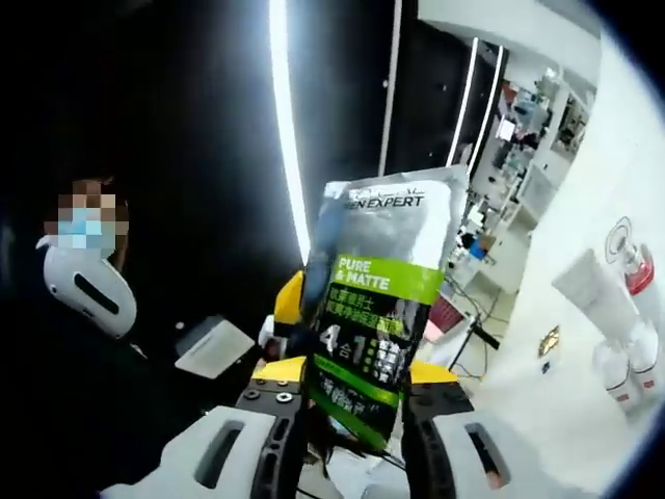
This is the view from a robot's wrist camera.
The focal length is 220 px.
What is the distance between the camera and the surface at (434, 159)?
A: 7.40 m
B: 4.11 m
B
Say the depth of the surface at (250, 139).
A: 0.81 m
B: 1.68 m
B
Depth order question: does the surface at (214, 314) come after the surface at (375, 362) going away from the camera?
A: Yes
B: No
A
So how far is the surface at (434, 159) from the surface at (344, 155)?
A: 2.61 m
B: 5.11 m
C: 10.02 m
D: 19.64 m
A
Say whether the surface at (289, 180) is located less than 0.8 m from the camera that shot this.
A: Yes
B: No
B
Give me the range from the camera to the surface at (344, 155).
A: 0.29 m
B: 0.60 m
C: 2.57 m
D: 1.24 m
C
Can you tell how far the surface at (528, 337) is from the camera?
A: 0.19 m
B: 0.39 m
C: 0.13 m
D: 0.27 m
B
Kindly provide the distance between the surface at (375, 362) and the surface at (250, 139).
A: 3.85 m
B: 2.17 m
B
